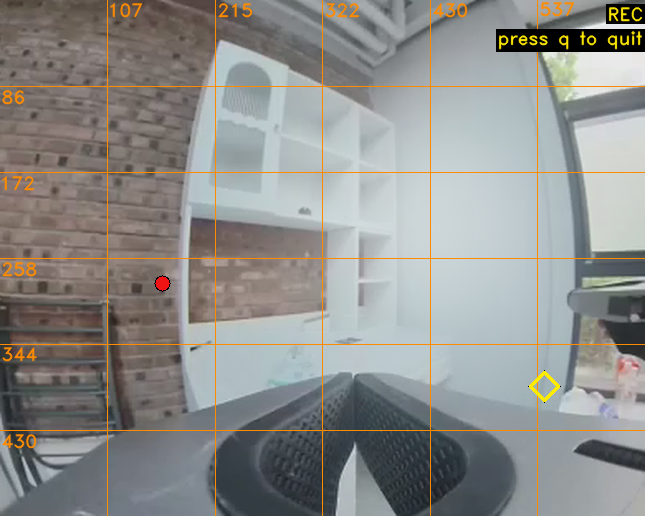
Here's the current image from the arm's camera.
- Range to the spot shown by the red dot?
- 0.959 m
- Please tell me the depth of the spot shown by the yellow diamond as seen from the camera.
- 0.781 m
